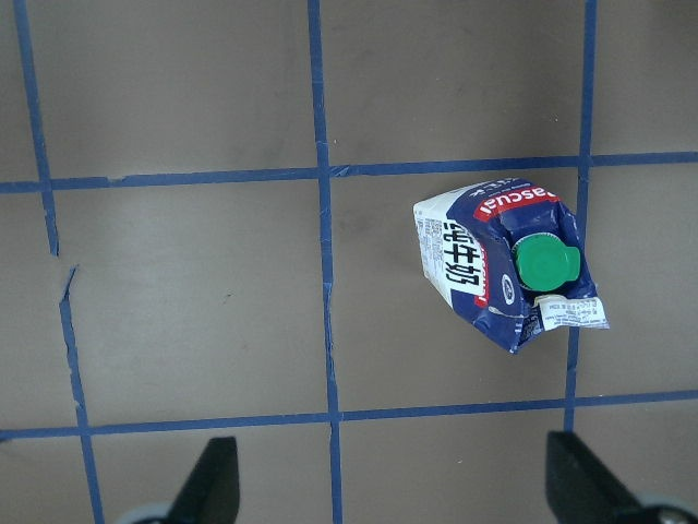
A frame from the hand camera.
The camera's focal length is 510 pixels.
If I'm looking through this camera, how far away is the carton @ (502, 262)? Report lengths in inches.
Looks like 11.5 in.
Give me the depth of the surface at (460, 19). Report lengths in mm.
427 mm from the camera.
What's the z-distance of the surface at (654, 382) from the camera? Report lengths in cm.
I'd estimate 50.6 cm.
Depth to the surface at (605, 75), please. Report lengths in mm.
The depth is 441 mm.
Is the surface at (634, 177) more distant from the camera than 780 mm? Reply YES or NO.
NO.
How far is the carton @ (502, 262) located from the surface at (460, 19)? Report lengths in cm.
Close to 24.5 cm.
